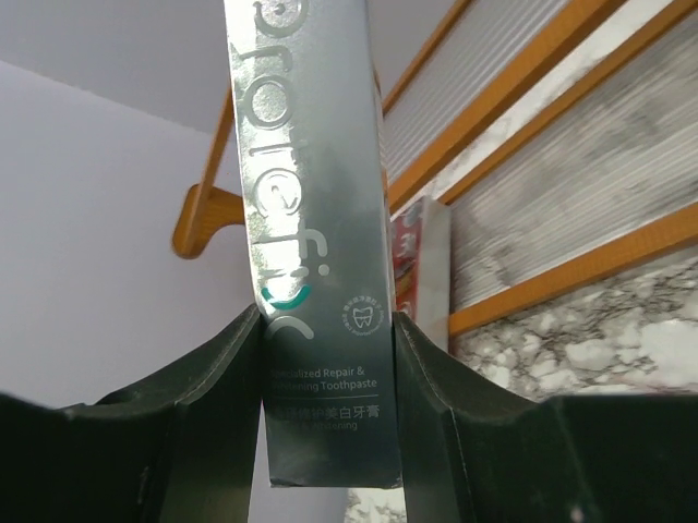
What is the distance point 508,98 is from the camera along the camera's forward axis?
227mm

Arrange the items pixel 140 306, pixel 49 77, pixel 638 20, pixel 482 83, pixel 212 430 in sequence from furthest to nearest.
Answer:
pixel 49 77 → pixel 140 306 → pixel 638 20 → pixel 482 83 → pixel 212 430

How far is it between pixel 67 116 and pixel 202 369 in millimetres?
697

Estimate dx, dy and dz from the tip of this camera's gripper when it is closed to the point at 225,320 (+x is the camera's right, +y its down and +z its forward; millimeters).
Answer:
(-178, 60, 473)

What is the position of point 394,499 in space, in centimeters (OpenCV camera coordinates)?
(4.8, 26.3, 47.9)

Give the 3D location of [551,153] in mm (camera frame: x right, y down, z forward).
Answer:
(190, -108, 403)

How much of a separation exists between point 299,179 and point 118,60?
618mm

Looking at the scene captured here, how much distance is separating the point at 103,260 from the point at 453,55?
511 millimetres

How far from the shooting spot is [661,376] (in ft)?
0.86

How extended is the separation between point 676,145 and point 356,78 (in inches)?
11.29

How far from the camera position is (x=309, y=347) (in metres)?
0.13

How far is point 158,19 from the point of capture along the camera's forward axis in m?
0.53

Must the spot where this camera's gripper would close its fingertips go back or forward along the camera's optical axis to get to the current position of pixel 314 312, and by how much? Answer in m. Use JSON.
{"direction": "back", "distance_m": 0.024}

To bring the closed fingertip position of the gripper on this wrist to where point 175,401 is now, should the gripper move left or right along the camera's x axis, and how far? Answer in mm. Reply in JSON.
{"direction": "left", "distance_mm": 24}

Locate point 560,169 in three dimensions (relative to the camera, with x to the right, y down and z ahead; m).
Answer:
(0.191, -0.089, 0.389)

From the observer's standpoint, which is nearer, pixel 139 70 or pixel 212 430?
pixel 212 430

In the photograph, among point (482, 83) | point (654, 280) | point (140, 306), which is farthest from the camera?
point (140, 306)

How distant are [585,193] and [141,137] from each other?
2.031 feet

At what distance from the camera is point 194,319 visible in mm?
603

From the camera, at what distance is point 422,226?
1.560 feet

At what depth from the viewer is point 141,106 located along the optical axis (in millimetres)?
668

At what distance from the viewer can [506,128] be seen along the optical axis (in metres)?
0.49

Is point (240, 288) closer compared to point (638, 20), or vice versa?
point (638, 20)

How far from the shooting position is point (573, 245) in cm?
35.0

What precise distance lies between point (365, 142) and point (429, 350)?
0.202 feet

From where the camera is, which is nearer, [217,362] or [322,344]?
[217,362]

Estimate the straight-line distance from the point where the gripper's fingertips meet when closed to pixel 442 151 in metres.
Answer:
0.17
